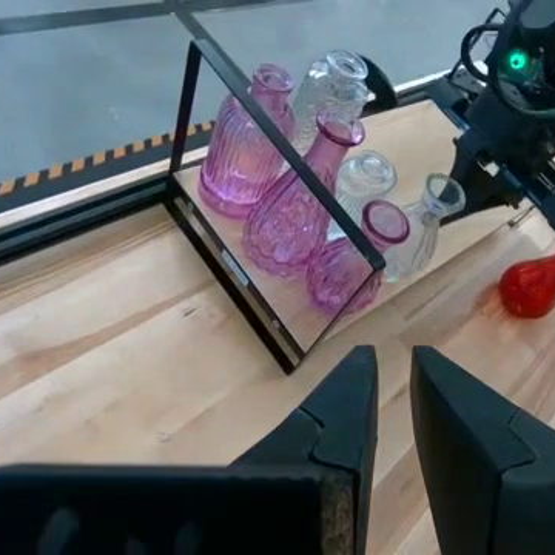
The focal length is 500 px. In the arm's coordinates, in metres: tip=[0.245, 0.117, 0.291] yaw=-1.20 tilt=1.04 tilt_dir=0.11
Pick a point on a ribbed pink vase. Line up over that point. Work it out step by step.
Ribbed pink vase: pixel (242, 164)
Spot straight below the gripper: below the picture
Gap right in the picture: about -0.026 m
Gap up in the picture: about 0.259 m
Picture right, in the arm's axes = (cos(yaw), sin(yaw)) = (cos(-1.20), sin(-1.20)) = (0.362, -0.932)
Picture up, in the arm's axes = (-sin(yaw), cos(yaw)) = (0.932, 0.362)
Move = gap right * picture right + gap up * picture up = -0.026 * (0.362, -0.932) + 0.259 * (0.932, 0.362) = (0.232, 0.118) m
Goal = tip + move = (0.245, 0.117) + (0.232, 0.118) = (0.477, 0.235) m
Length of the move = sqrt(0.232^2 + 0.118^2) = 0.260 m
Lined up already (within 0.02 m)? 0.260 >= 0.02, so no
